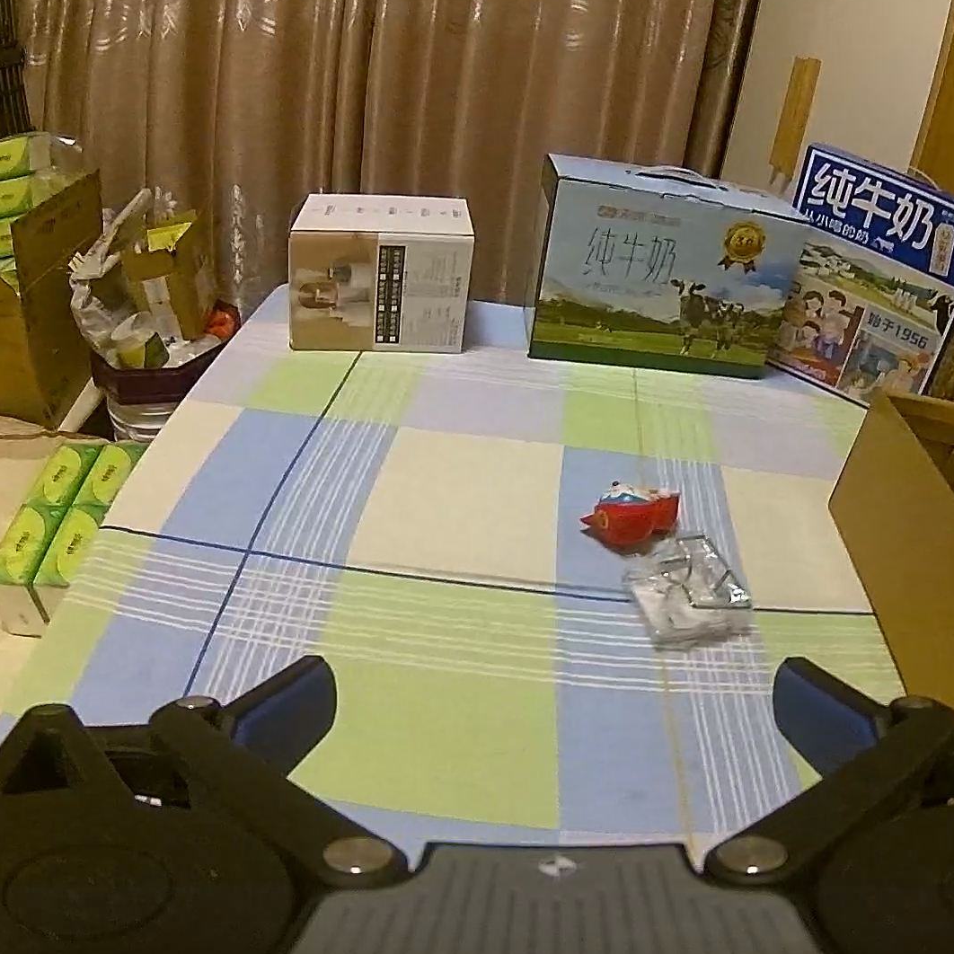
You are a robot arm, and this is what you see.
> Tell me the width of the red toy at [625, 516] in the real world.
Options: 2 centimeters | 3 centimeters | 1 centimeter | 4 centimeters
4 centimeters
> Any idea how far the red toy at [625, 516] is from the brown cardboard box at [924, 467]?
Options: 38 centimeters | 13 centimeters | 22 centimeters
22 centimeters
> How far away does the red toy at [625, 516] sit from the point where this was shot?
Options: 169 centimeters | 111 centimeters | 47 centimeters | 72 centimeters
47 centimeters
